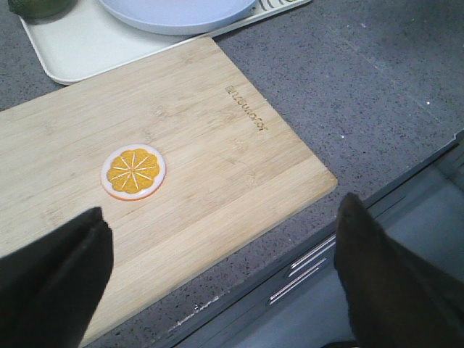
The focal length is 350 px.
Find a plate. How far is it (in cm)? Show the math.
Pixel: (171, 17)
Opposite edges: (117, 17), (243, 17)
Span in the image = 243 - 117 = 126 px
Actual span ≈ 15.5 cm
Depth = focal length · actual span / span in the image = 350 · 15.5 / 126 = 43.1 cm
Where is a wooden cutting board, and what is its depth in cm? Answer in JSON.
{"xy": [242, 173], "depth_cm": 33.1}
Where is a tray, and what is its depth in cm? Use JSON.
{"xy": [77, 45], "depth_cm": 42.9}
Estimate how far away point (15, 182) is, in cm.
31.4
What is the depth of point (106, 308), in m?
0.27
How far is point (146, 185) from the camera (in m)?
0.32
